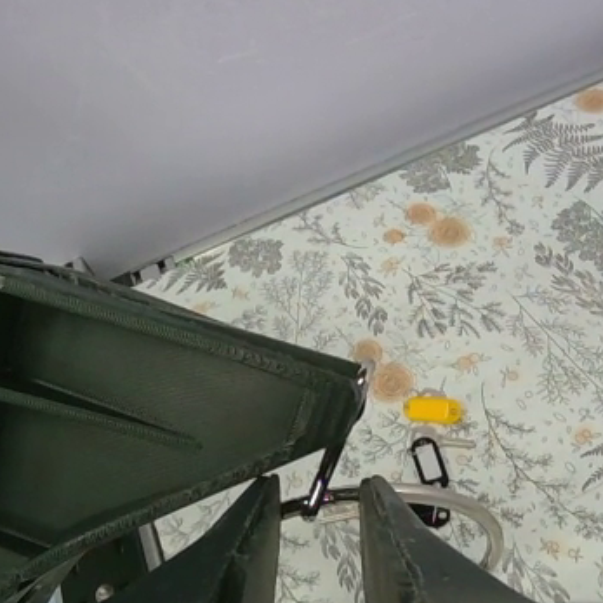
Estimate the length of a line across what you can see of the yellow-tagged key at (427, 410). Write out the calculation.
Actual size ≈ 4.9 cm
Edge pixels: (404, 410), (463, 410)
Apparent size = 463 - 404 = 59 px
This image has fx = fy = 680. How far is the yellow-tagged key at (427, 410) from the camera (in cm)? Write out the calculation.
Distance = focal length * actual size / apparent size = 680 * 4.9 / 59 = 56.5 cm
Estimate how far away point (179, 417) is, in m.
0.14
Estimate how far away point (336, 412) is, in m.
0.14
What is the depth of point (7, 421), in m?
0.14
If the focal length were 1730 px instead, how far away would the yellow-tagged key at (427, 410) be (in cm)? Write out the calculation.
Distance = focal length * actual size / apparent size = 1730 * 4.9 / 59 = 143.7 cm
